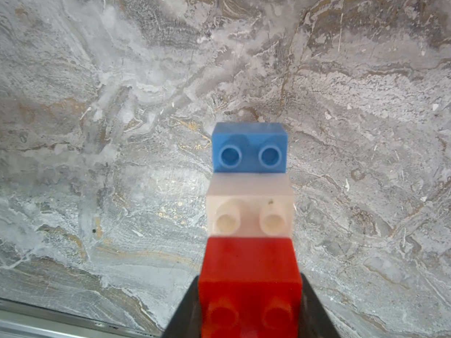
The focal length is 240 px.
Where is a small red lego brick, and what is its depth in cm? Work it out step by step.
Position in the image: (248, 277)
Edge pixels: (200, 301), (300, 302)
Size in the image = √((300 − 200)² + (302 − 301)²) = 100 px
Actual size ≈ 3.1 cm
Distance from the camera = focal length × actual size / size in the image = 240 × 3.1 / 100 = 7.4 cm
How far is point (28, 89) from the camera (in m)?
0.197
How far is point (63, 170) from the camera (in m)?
0.220
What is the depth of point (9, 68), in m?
0.192
